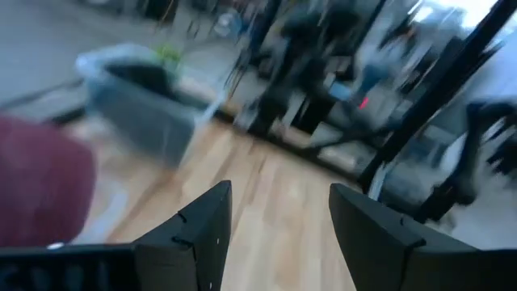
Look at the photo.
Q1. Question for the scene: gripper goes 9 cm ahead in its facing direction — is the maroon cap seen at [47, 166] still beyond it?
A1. Yes.

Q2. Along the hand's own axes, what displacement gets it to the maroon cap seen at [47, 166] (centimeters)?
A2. 23.9 cm left, 5.8 cm down and 15.6 cm forward.

